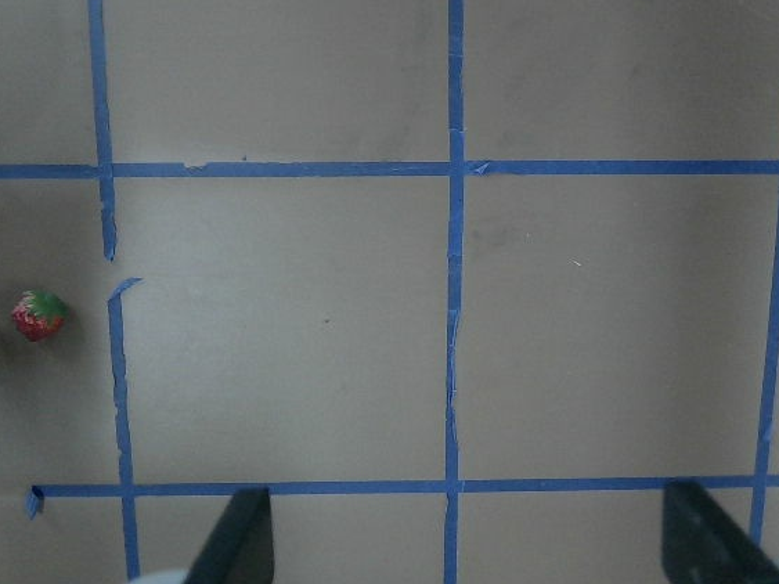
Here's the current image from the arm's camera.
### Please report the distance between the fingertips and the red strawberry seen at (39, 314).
My estimate: 15.0 inches.

